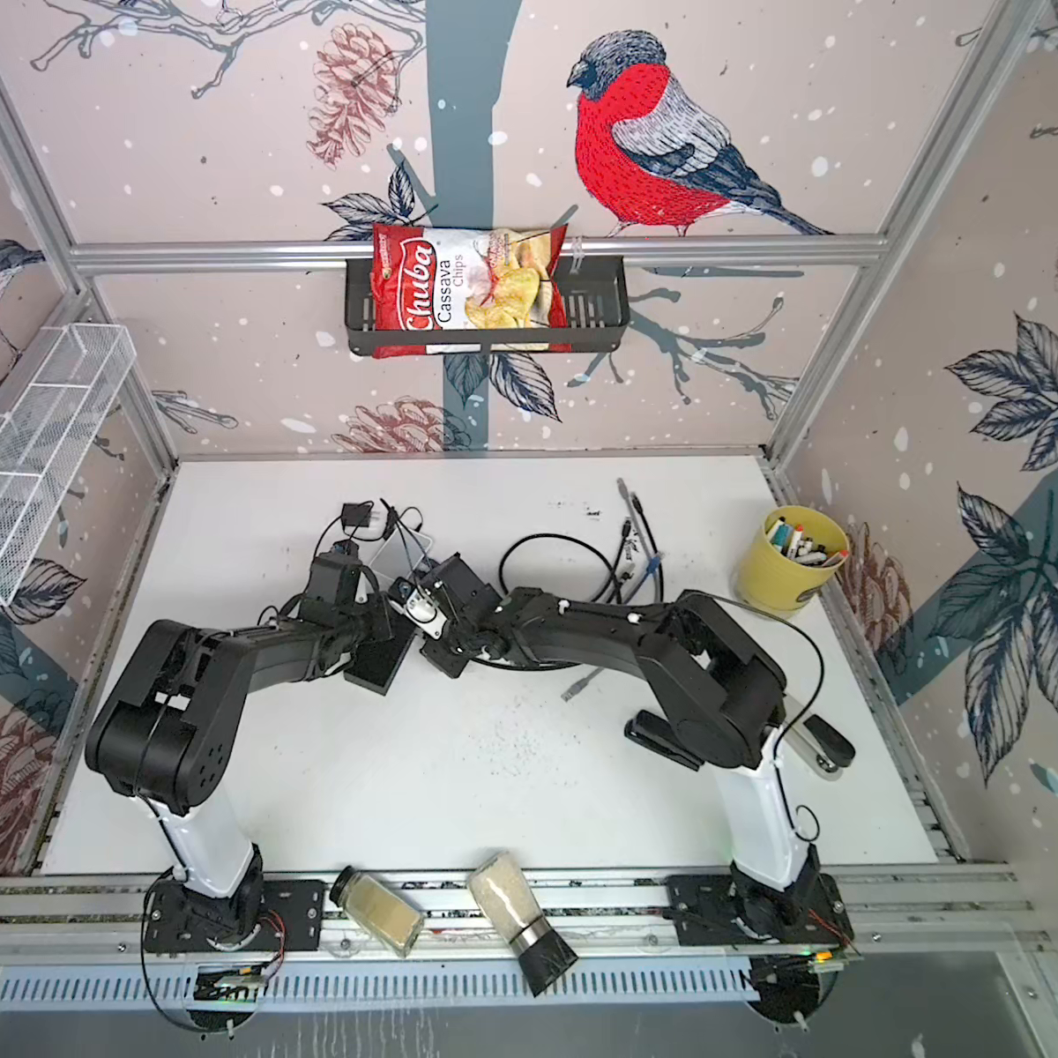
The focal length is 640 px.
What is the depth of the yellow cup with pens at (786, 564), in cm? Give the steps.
True size: about 17.8 cm
Edges: (748, 611), (823, 516)
Size in pixels = sqrt((823 - 748)^2 + (611 - 516)^2) = 121 px
Depth = focal length * true size / size in pixels = 640 * 17.8 / 121 = 94.1 cm
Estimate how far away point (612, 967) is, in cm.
71.4
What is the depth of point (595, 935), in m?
0.73
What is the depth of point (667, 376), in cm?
118.1
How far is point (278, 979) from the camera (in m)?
0.70
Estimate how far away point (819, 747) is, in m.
0.84
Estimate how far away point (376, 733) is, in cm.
90.9
